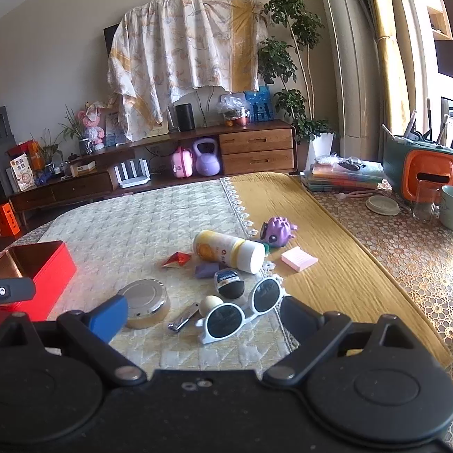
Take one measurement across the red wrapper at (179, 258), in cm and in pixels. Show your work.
Actual span ≈ 3.8 cm
Endpoints: (166, 259), (190, 258)
Apparent span = √((190 - 166)² + (259 - 258)²) = 24 px
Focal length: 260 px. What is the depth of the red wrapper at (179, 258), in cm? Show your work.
Distance = focal length × actual span / apparent span = 260 × 3.8 / 24 = 41.2 cm
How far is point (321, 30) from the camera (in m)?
1.27
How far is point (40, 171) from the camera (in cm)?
205.4
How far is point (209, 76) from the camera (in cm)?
158.5
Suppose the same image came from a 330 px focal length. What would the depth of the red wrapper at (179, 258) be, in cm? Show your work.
Distance = focal length × actual span / apparent span = 330 × 3.8 / 24 = 52.2 cm
